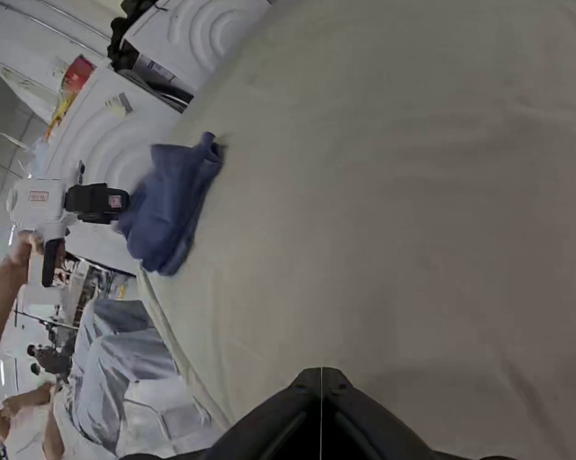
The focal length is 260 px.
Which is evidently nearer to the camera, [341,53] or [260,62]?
[341,53]

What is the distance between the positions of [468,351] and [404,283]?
0.043 metres

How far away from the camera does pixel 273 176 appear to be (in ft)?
0.706

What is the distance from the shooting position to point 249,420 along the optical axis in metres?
0.063

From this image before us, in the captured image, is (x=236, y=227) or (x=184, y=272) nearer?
(x=236, y=227)

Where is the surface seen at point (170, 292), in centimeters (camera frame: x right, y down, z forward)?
(-14.5, 7.2, 29.4)

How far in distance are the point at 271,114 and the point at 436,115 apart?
184mm

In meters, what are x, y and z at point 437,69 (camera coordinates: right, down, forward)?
(0.099, -0.117, 0.141)

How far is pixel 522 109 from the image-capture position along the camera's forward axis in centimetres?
9.2

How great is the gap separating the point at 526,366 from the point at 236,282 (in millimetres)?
187

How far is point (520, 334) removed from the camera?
0.066 metres

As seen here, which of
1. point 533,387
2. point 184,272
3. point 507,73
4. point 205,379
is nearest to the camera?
point 533,387

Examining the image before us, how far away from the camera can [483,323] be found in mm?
78

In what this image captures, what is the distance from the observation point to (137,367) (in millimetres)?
659

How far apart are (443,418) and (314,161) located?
0.574 ft

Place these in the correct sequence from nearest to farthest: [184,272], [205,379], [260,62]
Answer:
[205,379] < [184,272] < [260,62]

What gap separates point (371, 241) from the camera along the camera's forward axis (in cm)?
13.0

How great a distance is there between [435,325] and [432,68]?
0.171 m

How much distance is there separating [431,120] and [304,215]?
10.1 cm

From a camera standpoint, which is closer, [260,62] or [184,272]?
[184,272]

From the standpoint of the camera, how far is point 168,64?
716 millimetres

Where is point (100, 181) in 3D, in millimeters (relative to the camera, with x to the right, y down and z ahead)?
(-587, -163, 680)

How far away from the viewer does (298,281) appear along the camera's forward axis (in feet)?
0.502
